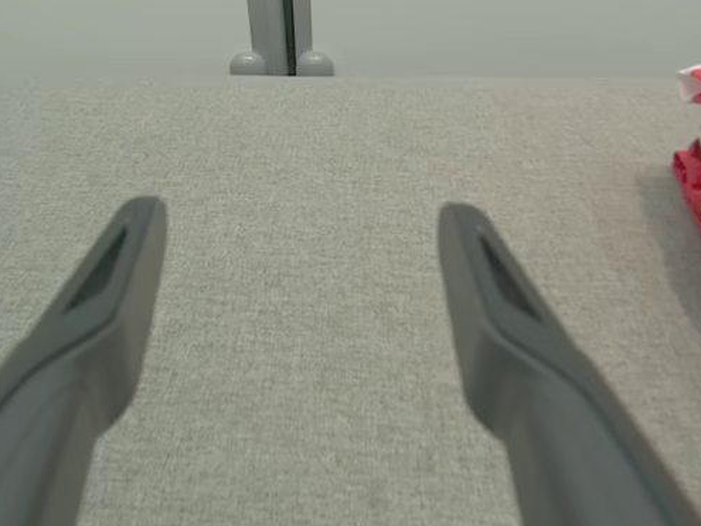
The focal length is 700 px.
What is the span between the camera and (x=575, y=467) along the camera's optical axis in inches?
2.78

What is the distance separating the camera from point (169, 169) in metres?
0.330

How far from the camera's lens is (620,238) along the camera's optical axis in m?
0.291

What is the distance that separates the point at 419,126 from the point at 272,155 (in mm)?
81

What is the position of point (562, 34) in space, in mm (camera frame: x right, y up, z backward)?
(207, 223, -668)

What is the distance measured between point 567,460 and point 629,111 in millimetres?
355

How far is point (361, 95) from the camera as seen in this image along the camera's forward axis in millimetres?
404

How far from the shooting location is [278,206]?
30.7cm

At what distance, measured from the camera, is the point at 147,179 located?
1.063 feet

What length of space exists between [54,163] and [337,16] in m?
0.415

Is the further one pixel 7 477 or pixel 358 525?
pixel 358 525

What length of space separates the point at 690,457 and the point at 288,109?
25.8 centimetres

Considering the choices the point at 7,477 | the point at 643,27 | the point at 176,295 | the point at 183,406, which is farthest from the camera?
the point at 643,27

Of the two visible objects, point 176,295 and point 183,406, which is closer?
point 183,406

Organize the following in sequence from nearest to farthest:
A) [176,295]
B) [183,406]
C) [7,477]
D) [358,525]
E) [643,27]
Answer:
[7,477] < [358,525] < [183,406] < [176,295] < [643,27]

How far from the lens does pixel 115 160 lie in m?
0.338

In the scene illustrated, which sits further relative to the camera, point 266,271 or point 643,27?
point 643,27

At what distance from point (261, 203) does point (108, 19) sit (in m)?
0.489

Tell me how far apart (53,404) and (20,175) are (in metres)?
0.293

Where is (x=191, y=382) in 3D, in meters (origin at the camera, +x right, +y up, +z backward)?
(-0.053, -0.039, -0.235)

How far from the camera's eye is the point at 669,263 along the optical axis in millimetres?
281

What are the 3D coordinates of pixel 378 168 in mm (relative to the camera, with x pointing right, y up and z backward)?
(13, 46, -330)

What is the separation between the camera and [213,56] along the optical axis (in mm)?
710
